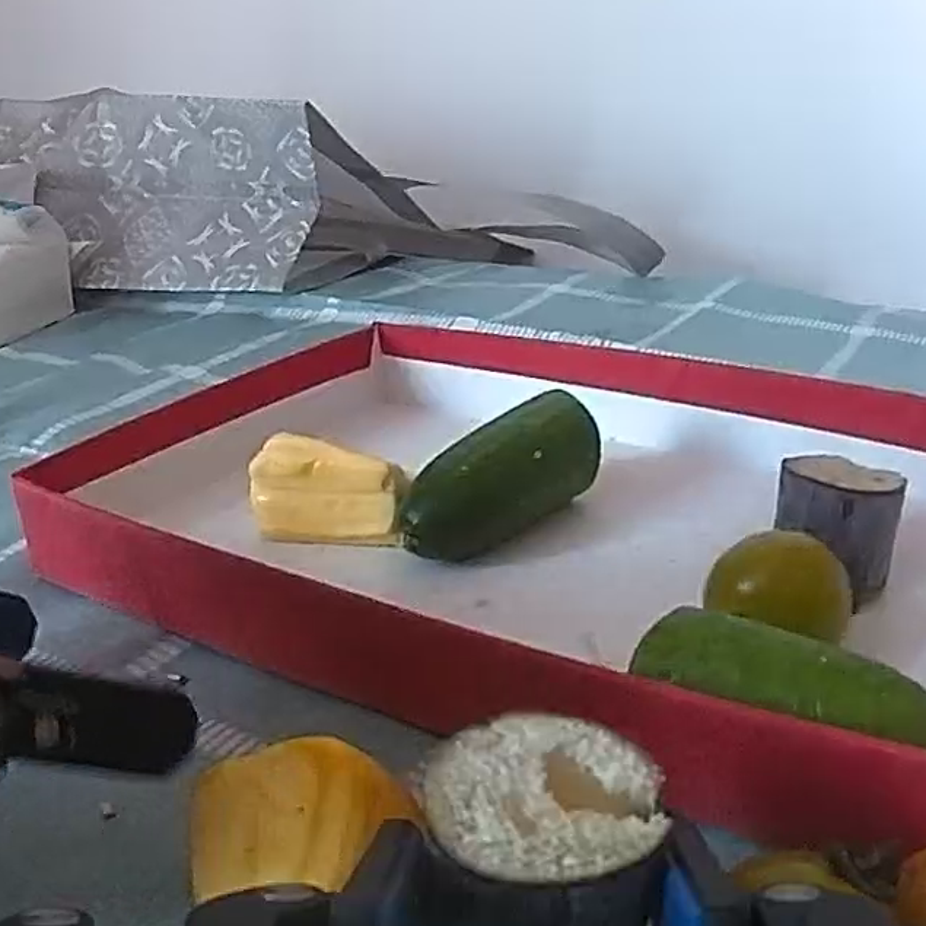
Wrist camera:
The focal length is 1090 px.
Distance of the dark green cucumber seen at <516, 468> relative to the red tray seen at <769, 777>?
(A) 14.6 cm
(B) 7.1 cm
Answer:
A
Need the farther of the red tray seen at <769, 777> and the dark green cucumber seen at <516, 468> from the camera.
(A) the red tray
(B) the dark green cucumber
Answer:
B
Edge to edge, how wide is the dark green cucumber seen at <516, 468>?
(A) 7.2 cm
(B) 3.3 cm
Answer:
B
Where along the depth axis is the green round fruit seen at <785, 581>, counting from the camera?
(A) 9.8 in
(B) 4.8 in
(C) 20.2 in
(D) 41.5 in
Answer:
A
